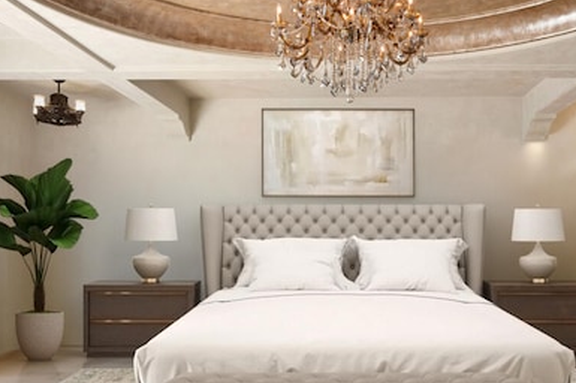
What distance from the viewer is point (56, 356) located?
20.6 feet

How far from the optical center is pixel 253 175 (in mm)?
6701

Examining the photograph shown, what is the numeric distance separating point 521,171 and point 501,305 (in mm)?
1516

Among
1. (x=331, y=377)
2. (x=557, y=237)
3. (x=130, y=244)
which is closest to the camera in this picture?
(x=331, y=377)

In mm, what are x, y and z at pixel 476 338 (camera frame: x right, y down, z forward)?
(940, 735, 3382)

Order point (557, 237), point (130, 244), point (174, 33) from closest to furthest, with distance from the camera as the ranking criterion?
point (174, 33) → point (557, 237) → point (130, 244)

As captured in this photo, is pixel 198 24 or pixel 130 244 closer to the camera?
pixel 198 24

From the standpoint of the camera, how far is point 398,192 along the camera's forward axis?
6.53 metres

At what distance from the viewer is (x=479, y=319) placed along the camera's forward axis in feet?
12.7

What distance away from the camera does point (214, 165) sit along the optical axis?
22.2 ft

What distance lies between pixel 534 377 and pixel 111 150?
15.8ft

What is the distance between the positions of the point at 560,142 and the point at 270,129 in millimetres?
2786

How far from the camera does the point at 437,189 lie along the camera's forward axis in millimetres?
6522

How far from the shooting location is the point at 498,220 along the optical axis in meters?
6.51

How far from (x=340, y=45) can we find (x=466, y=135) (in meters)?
3.32

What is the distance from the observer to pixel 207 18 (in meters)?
4.63

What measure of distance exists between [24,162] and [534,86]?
15.6ft

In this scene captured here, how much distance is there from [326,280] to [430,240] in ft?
3.58

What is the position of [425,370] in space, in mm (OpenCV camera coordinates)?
(657, 855, 3253)

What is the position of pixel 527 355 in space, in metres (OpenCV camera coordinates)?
(1.16, 0.80, 3.27)

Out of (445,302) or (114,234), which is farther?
(114,234)

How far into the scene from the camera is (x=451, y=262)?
563 cm
